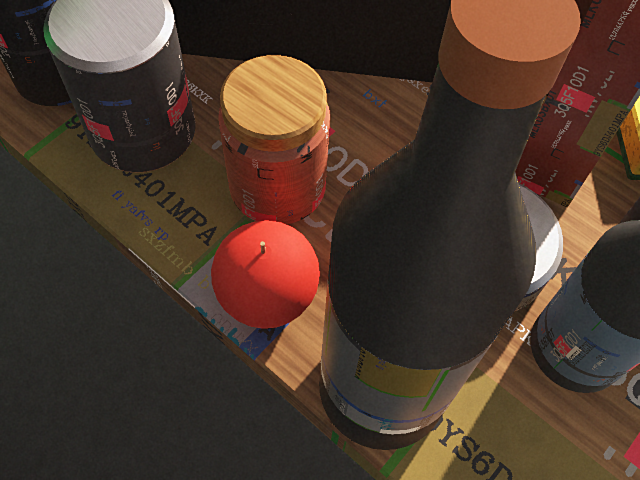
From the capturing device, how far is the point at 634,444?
424mm

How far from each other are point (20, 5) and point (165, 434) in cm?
90.4

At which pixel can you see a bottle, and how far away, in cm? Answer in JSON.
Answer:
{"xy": [440, 228], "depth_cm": 22.5}

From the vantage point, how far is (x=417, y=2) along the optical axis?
477mm

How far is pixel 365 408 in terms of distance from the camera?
354mm

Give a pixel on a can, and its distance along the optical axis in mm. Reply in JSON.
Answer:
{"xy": [124, 79], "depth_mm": 413}

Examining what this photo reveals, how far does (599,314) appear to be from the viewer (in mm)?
359

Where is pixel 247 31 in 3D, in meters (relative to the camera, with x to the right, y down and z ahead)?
(-0.052, -0.148, 0.521)

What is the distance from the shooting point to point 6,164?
4.737ft

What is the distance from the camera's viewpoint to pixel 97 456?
119.0cm

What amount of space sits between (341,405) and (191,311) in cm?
14.0

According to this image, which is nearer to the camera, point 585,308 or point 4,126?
point 585,308

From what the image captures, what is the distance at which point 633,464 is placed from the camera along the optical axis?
16.48 inches

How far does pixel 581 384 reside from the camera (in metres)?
0.425

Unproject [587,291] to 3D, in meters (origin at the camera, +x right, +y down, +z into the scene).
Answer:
(0.132, 0.025, 0.363)

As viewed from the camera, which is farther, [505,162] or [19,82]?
[19,82]

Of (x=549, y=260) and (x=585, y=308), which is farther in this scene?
(x=549, y=260)

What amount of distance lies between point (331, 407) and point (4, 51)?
1.010 ft

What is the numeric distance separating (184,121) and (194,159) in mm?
33
